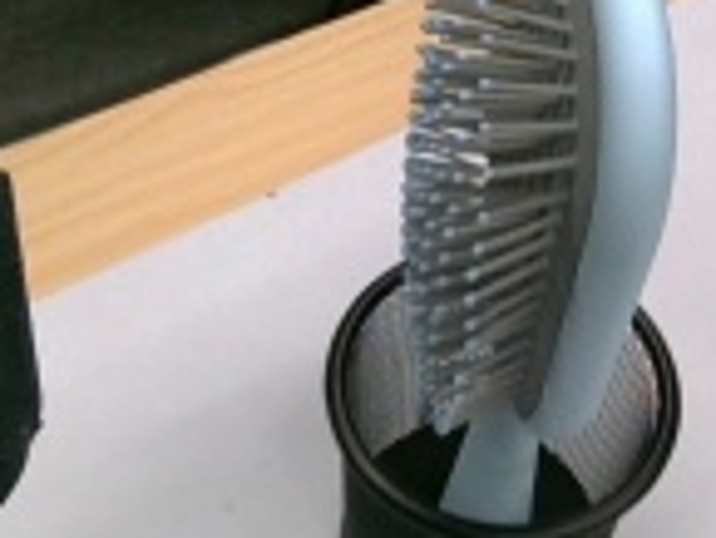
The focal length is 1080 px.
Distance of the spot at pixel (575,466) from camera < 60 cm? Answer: yes
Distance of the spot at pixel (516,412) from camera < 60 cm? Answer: yes
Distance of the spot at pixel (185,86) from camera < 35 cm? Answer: no
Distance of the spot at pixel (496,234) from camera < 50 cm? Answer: yes
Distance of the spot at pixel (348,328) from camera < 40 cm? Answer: yes
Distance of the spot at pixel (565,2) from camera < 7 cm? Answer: no
